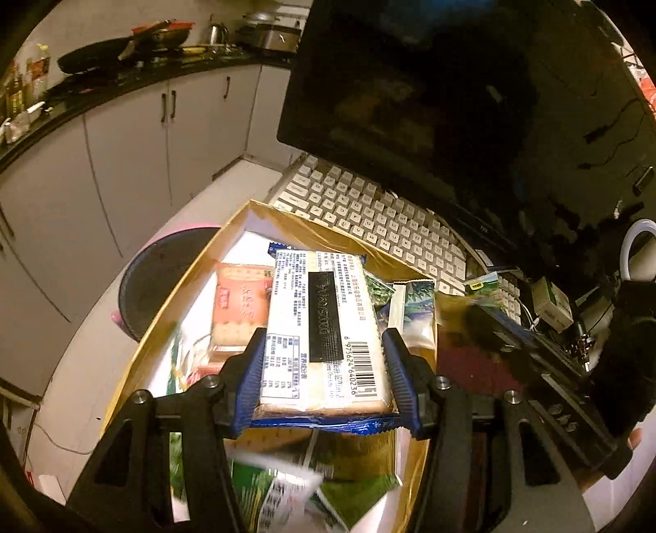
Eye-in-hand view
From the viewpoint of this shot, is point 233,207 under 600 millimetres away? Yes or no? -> no
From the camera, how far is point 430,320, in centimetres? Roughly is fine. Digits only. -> 23
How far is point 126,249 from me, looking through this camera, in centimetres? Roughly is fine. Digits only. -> 83
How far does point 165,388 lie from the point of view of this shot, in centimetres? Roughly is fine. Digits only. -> 15
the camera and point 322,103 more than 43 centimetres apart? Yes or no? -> no
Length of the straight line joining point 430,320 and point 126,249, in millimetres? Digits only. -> 1137
